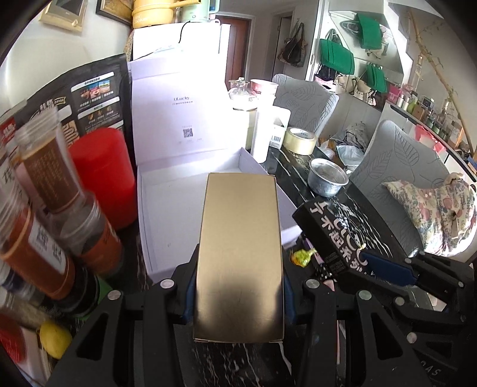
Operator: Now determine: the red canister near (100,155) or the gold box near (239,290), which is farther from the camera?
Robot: The red canister.
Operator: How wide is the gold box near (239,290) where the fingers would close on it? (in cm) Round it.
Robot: 4 cm.
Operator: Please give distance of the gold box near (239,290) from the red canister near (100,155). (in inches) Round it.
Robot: 9 in.
